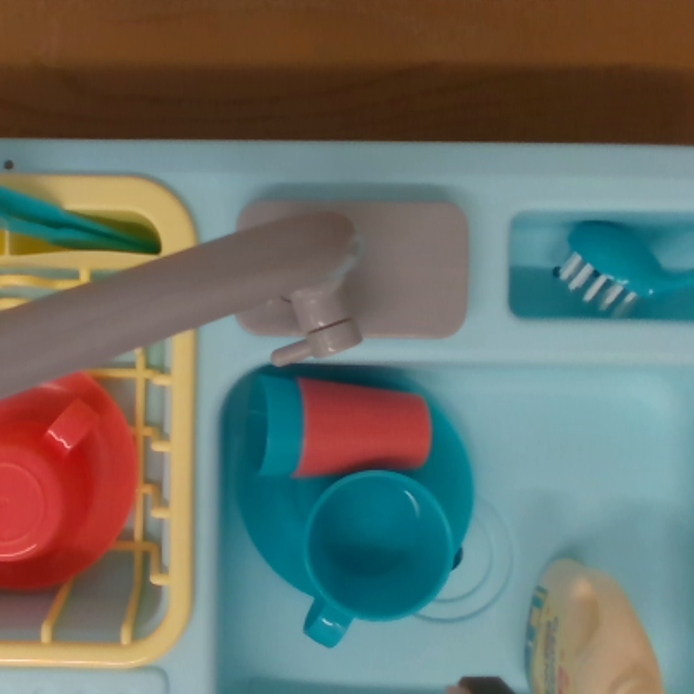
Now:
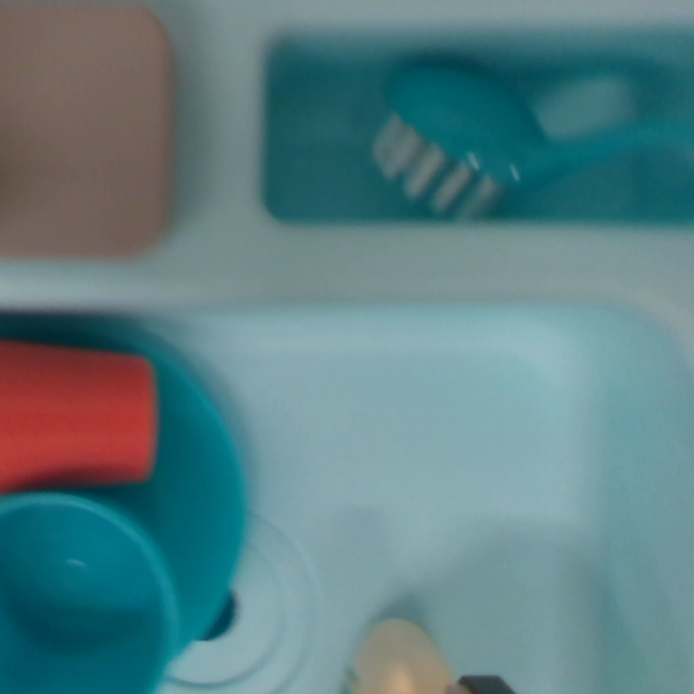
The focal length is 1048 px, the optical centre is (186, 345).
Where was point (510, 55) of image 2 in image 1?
[641, 223]
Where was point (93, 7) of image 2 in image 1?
[429, 207]
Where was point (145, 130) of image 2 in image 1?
[455, 269]
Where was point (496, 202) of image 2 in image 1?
[634, 305]
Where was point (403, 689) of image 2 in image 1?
[584, 590]
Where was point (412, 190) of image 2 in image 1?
[585, 297]
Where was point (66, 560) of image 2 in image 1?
[359, 519]
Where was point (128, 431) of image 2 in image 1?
[415, 436]
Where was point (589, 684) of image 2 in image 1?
[688, 599]
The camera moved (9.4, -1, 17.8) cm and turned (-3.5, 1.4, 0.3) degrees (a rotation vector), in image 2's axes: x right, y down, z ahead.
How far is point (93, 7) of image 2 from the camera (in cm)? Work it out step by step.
Match in image 1: (429, 207)
Lens distortion: small
With the camera's turn undone = (429, 207) rotated by (3.5, -1.4, -0.3) degrees = (404, 141)
Parallax in x = 404 - 93 = 311 px
Pixels from centre = 404 - 186 = 218 px
Depth = (focal length * move right - pixels from centre * move ahead) / parallax = (1048 * 9.4 - 218 * 17.8) / 311 = (9851.2 - 3880.4) / 311 = 5970.8 / 311 = 19.2 cm
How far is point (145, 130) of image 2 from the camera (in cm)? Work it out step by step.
Match in image 1: (455, 269)
Lens distortion: small
With the camera's turn undone = (455, 269) rotated by (3.5, -1.4, -0.3) degrees = (429, 204)
Parallax in x = 429 - 145 = 284 px
Pixels from centre = 429 - 186 = 243 px
Depth = (focal length * move right - pixels from centre * move ahead) / parallax = (1048 * 9.4 - 243 * 17.8) / 284 = (9851.2 - 4325.4) / 284 = 5525.8 / 284 = 19.5 cm
